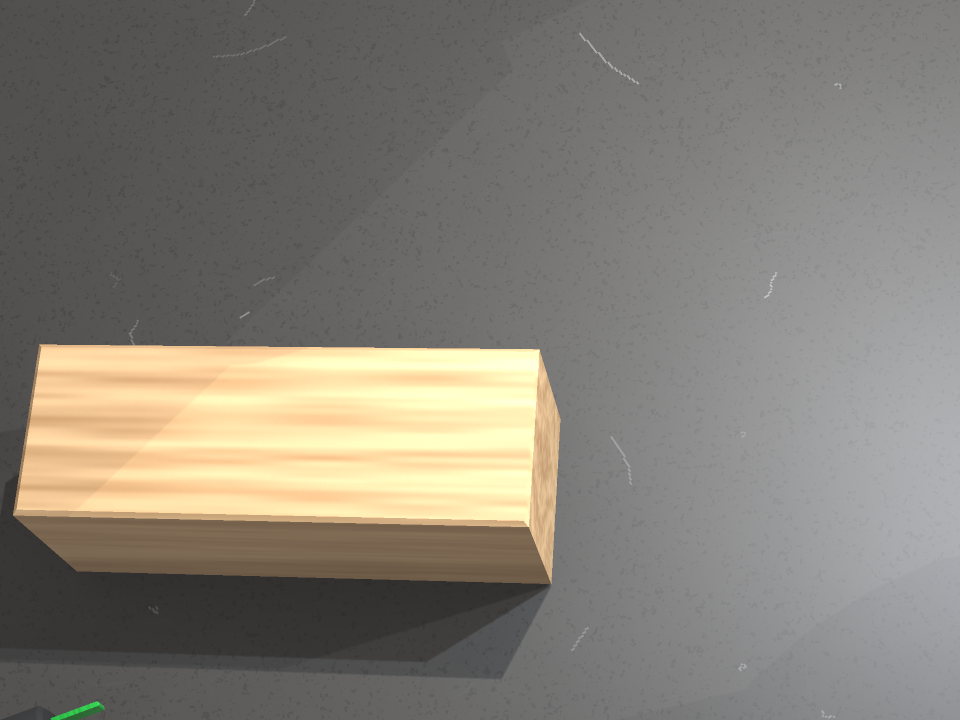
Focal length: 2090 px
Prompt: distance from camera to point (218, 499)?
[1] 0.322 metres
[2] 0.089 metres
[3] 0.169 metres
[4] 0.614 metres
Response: [4]

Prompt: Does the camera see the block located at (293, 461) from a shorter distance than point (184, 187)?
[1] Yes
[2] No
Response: [1]

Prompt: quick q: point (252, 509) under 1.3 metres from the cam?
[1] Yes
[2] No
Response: [1]

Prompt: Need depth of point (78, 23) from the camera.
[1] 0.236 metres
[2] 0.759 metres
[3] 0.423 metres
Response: [2]

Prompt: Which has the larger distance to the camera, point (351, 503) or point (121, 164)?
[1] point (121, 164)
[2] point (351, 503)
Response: [1]

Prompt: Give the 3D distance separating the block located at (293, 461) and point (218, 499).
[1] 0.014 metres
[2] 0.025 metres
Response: [2]

